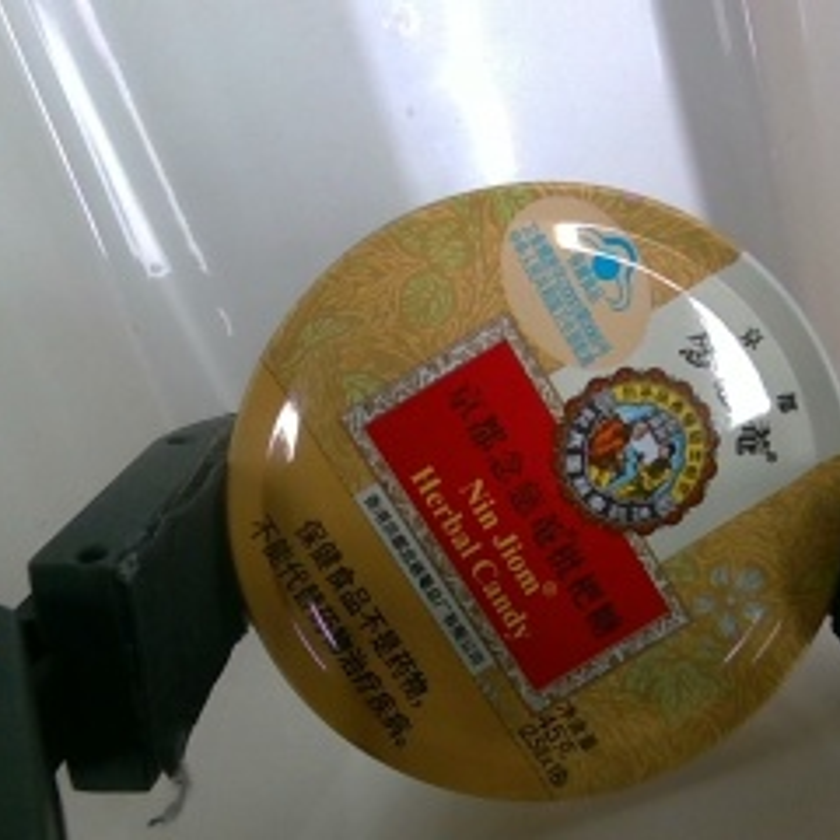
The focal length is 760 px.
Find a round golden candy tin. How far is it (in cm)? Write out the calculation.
Position in the image: (537, 484)
Opposite edges: (320, 712), (760, 271)
Apparent size = √((760 - 320)² + (712 - 271)²) = 623 px
Actual size ≈ 6.8 cm
Depth = focal length × actual size / apparent size = 760 × 6.8 / 623 = 8.3 cm
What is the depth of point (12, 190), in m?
0.153
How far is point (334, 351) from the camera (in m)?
0.078
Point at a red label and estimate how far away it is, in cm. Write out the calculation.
Position in the image: (554, 575)
Opposite edges: (434, 381), (603, 652)
Apparent size = √((603 - 434)² + (652 - 381)²) = 319 px
Actual size ≈ 3.6 cm
Depth = focal length × actual size / apparent size = 760 × 3.6 / 319 = 8.6 cm
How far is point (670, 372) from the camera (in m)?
0.080
